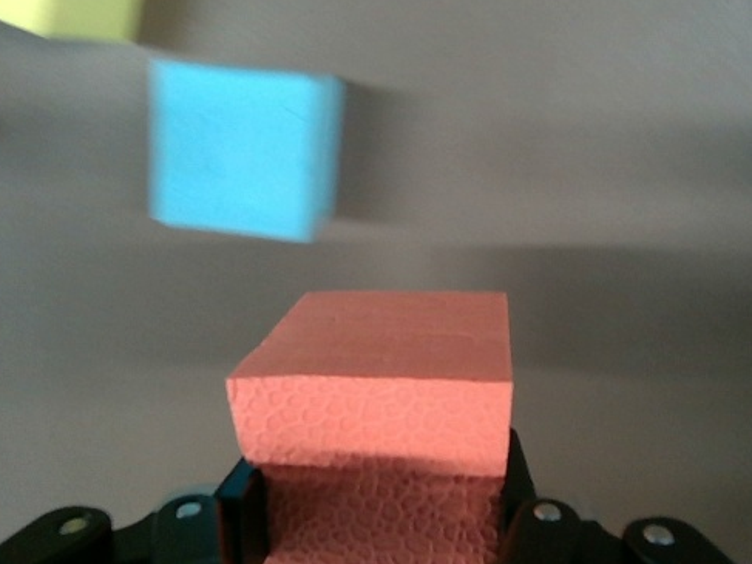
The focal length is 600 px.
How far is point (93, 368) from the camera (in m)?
0.318
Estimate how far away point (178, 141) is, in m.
0.225
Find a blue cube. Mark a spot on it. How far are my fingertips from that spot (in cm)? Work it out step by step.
Where the fingertips would meet: at (388, 475), depth ≈ 16.4 cm
Blue cube: at (244, 150), depth ≈ 22.6 cm
Forward = object depth - fingertip depth = 22.6 - 16.4 = 6.2 cm
Right of the fingertips ≈ -5.8 cm
Down from the fingertips ≈ -9.9 cm
Total distance = sqrt(forward^2 + right^2 + down^2) = sqrt(6.2^2 + (-5.8)^2 + (-9.9)^2) = 13.0 cm
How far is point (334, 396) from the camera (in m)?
0.122
